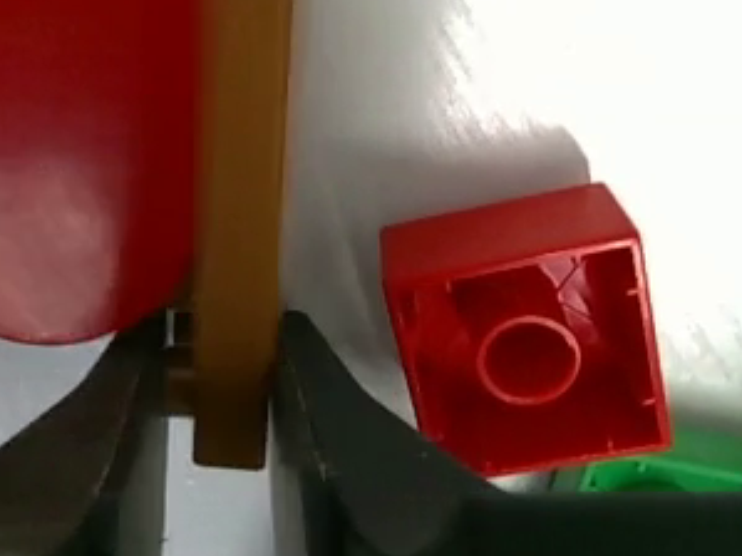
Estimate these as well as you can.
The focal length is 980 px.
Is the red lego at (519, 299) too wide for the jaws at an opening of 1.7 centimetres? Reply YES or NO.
YES
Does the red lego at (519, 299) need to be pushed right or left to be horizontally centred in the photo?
left
